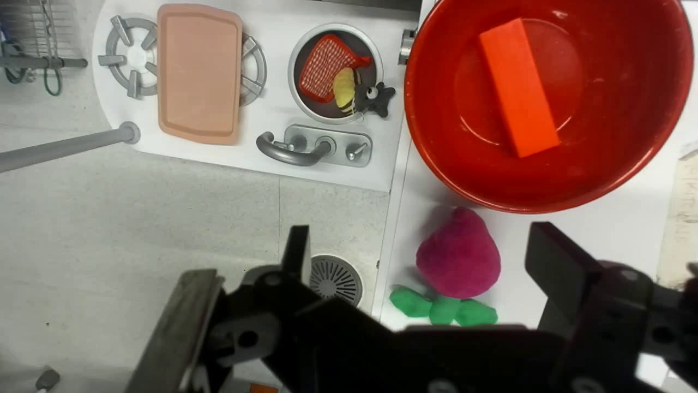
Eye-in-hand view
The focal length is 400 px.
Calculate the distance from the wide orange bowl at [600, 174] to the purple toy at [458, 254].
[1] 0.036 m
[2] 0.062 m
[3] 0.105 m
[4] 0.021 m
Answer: [3]
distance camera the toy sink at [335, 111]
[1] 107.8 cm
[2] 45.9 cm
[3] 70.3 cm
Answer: [3]
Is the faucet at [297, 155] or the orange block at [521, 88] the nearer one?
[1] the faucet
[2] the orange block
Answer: [2]
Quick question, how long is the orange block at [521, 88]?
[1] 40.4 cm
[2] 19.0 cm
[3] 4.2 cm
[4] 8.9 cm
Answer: [4]
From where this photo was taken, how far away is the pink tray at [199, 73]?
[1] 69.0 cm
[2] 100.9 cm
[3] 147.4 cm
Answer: [1]
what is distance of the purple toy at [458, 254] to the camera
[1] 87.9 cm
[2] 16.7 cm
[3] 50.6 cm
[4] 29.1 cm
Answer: [4]
